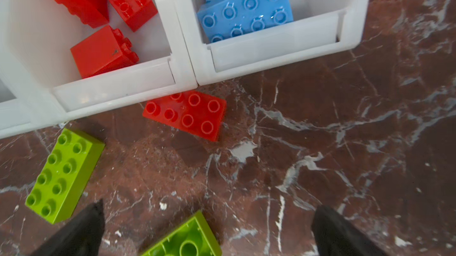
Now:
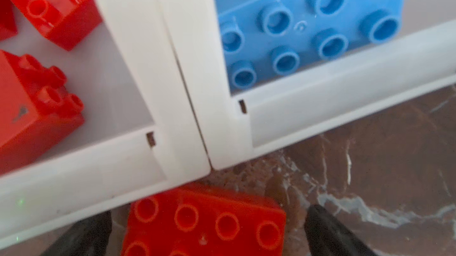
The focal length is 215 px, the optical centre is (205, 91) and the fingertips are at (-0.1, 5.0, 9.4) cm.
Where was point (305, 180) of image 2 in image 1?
[248, 98]
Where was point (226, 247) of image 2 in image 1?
[192, 109]
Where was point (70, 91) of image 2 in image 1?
[132, 52]
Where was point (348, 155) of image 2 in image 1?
[277, 87]
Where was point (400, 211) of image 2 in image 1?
[303, 122]
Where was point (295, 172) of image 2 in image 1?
[243, 93]
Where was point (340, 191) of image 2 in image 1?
[268, 107]
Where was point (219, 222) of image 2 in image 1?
[190, 97]
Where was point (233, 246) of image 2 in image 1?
[196, 109]
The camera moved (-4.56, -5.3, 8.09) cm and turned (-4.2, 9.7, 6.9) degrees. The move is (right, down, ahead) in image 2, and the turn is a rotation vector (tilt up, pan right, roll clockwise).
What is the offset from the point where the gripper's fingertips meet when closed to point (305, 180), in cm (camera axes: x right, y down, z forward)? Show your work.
Same point in image 1: (248, 98)
Lens distortion: small
With the camera's turn undone = (248, 98) rotated by (4.2, -9.7, -6.9) degrees = (211, 79)
Disparity in y = 79 − 180 = -101 px
Pixels from centre = 79 − 91 = -12 px
Depth = (focal length × move down − pixels from centre × move ahead) ÷ disparity = (215 × (-5.3) − (-12) × 8.09) ÷ (-101) = (-1139.5 − (-97.08)) ÷ (-101) = -1042.42 ÷ (-101) = 10.3 cm
Right of the camera ≈ 4.8 cm
Down from the camera ≈ 4.0 cm
Offset = (right, down, depth) − fingertips = (4.8, 4.0, 10.3) − (-0.1, 5.0, 9.4) = (4.9, -1.0, 0.9) cm
Between the fingers? maybe
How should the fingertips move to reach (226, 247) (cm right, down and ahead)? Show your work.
Same point in image 1: (192, 109)
Lens distortion: small
With the camera's turn undone = (192, 109) rotated by (4.2, -9.7, -6.9) degrees = (156, 97)
Disparity in y = 97 − 247 = -150 px
Pixels from centre = 97 − 91 = 6 px
Depth = (focal length × move down − pixels from centre × move ahead) ÷ disparity = (215 × (-5.3) − 6 × 8.09) ÷ (-150) = (-1139.5 − 48.54) ÷ (-150) = -1188.04 ÷ (-150) = 7.9 cm
Right of the camera ≈ 0.8 cm
Down from the camera ≈ 5.4 cm
Offset = (right, down, depth) − fingertips = (0.8, 5.4, 7.9) − (-0.1, 5.0, 9.4) = (0.9, 0.4, -1.5) cm
Between the fingers? yes
